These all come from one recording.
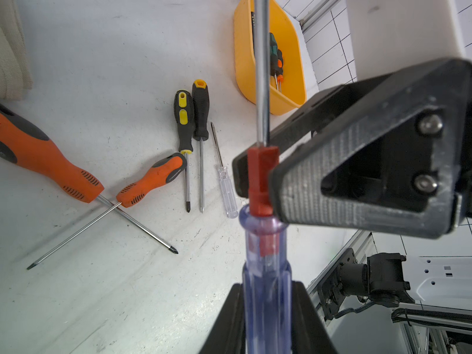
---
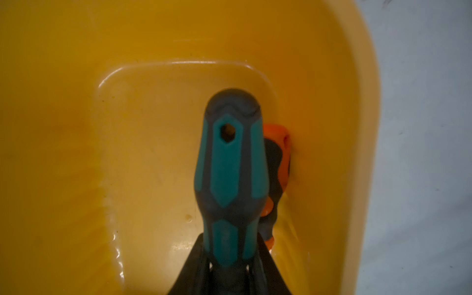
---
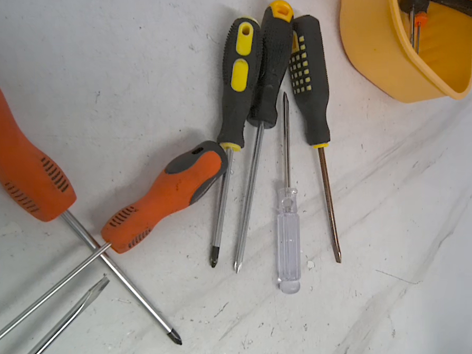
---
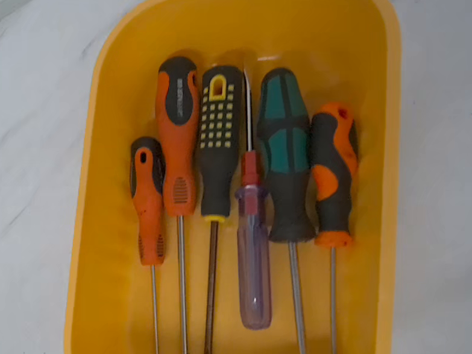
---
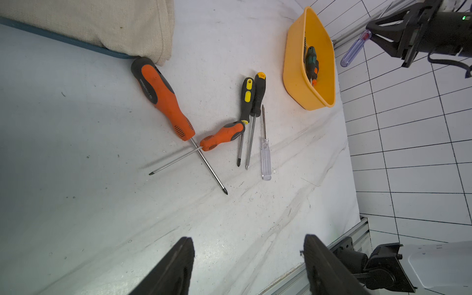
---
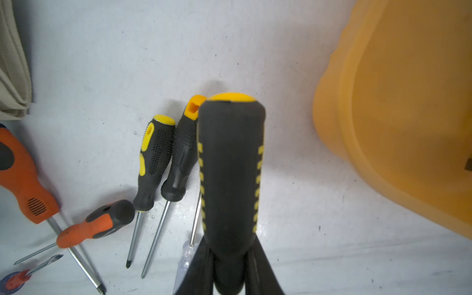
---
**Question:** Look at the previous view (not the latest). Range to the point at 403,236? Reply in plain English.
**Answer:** It's roughly 57.3 centimeters from the lens.

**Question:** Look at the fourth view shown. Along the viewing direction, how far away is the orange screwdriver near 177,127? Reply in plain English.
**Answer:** Around 27.3 centimeters.

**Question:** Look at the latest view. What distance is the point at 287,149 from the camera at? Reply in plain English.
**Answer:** Estimated at 14.3 centimeters.

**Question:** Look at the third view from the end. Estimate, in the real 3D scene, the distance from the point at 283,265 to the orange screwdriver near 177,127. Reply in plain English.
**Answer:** Somewhere around 10.7 centimeters.

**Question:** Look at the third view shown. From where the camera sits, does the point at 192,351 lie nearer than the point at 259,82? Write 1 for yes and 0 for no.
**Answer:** 1

